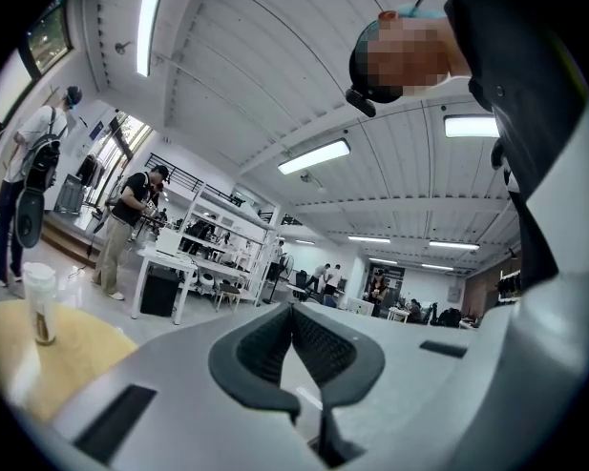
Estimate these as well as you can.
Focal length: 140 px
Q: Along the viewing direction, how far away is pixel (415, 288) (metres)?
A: 4.74 m.
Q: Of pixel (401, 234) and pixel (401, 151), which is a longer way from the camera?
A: Pixel (401, 234).
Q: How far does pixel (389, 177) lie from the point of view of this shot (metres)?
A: 2.08 m.
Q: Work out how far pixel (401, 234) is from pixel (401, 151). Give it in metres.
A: 3.04 m.
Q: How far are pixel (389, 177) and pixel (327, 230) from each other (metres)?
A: 3.13 m.
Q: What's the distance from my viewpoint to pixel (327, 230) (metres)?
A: 5.09 m.
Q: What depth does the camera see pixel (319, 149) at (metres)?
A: 1.57 m.
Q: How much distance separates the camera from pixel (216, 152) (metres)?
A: 2.69 m.
